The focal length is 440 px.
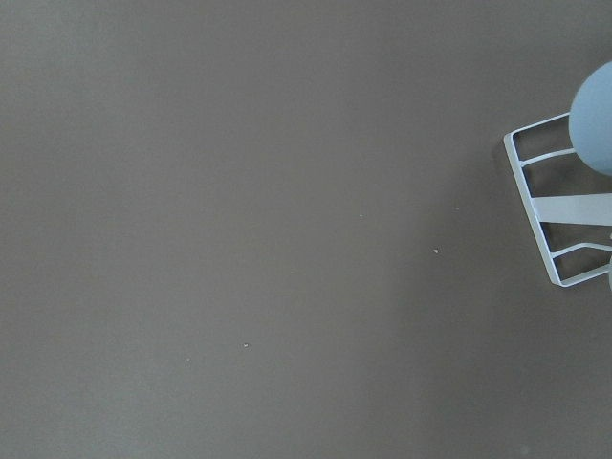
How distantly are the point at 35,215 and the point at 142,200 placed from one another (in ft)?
0.303

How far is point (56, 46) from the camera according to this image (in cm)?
36.4

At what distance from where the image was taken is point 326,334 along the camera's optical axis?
1.208 feet

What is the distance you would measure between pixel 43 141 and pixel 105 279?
0.413 feet

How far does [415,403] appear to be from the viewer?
0.369 m

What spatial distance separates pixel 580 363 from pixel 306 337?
225mm

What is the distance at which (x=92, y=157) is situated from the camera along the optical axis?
367 mm

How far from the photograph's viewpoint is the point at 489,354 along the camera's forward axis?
1.196 feet

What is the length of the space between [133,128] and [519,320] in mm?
352

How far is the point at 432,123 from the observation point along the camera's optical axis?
0.356 meters

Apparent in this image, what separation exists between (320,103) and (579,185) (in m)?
0.217

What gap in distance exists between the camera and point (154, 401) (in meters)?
0.376

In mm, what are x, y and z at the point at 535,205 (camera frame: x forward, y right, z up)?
(341, 175, 21)

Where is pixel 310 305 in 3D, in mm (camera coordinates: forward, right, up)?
(367, 3, -61)

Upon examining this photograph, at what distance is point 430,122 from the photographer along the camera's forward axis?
14.02 inches

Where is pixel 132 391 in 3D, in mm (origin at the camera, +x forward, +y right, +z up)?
(376, -147, -135)

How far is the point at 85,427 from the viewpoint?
0.379 metres

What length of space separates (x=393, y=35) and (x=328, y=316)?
0.762 ft
